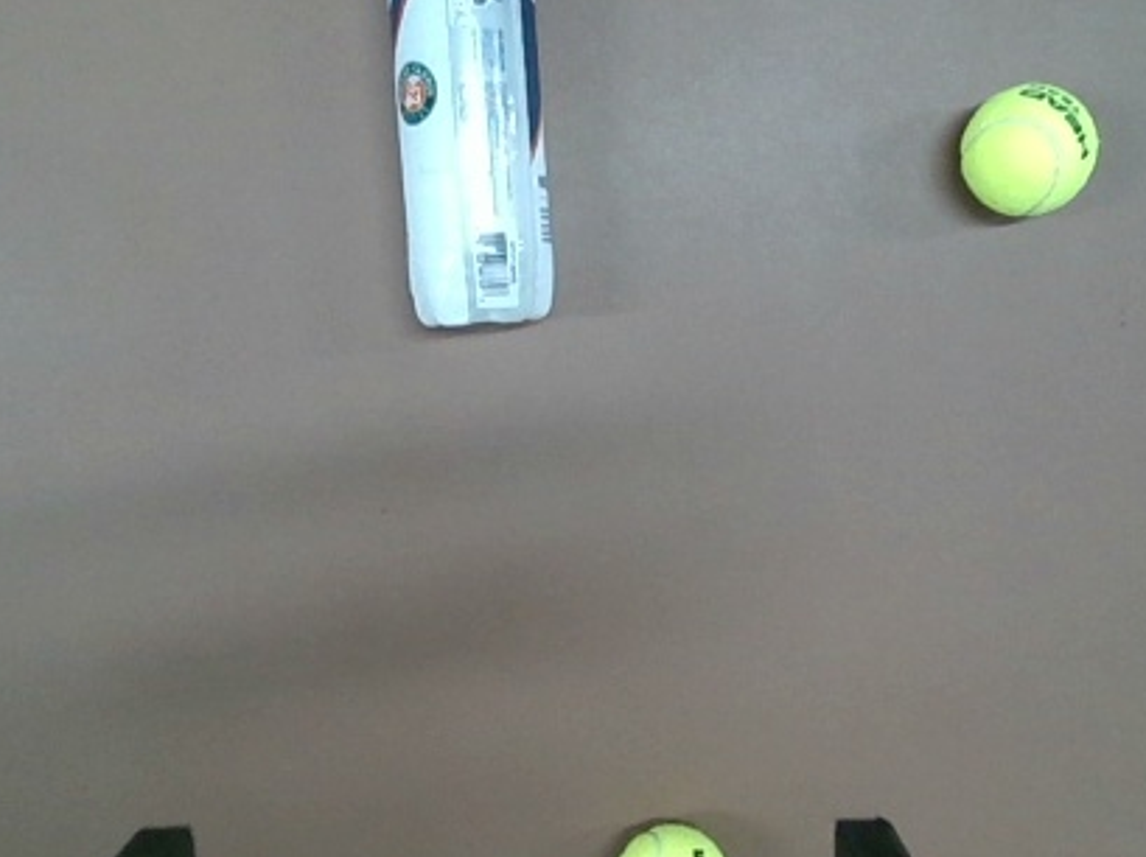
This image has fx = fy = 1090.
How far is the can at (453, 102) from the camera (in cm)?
54.1
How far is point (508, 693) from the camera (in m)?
0.65
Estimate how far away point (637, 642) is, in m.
0.64
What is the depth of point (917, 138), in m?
0.59
